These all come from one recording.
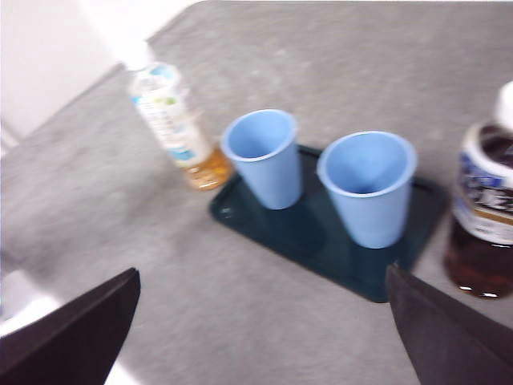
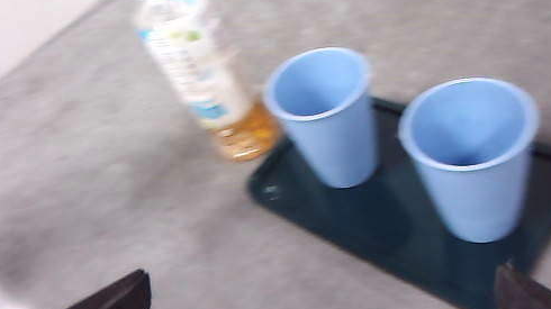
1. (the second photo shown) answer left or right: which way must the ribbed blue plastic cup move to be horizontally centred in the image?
Left.
